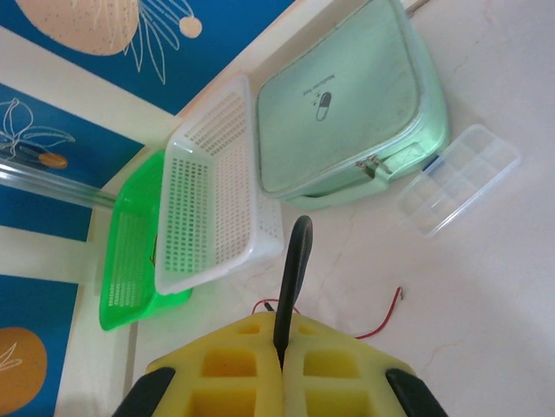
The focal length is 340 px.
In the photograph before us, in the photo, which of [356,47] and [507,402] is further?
[356,47]

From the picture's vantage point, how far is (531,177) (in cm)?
33.7

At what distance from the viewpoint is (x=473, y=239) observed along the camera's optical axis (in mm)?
359

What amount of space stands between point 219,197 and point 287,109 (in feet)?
0.92

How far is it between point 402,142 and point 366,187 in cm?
7.1

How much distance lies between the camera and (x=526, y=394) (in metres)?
0.29

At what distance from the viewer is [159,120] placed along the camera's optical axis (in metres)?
0.71

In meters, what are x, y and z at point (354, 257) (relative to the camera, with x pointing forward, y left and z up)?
(0.456, -0.105, -0.066)

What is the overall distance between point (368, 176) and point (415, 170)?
0.201 feet

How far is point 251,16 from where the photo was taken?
0.52 metres

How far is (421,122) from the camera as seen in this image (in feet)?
1.15

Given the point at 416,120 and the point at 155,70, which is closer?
the point at 416,120

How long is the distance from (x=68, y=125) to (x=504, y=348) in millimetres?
805

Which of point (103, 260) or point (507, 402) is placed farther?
point (103, 260)

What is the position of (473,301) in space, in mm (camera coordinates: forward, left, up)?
(343, -200, -95)

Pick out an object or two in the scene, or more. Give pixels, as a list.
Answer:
- clear plastic compartment box [460, 178]

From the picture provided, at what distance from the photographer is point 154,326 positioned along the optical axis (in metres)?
0.77

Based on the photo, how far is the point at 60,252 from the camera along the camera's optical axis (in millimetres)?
826
